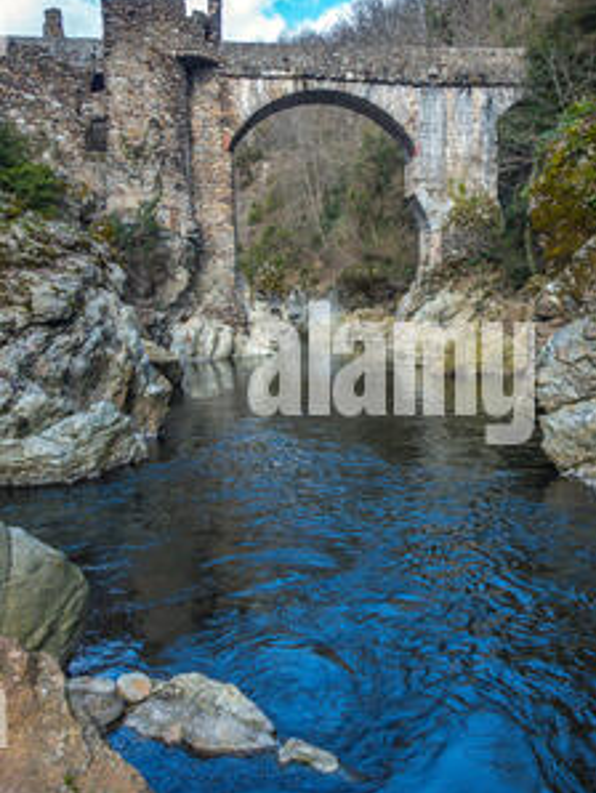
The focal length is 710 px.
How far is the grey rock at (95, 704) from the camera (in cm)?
379.5
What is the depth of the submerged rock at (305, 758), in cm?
342.2
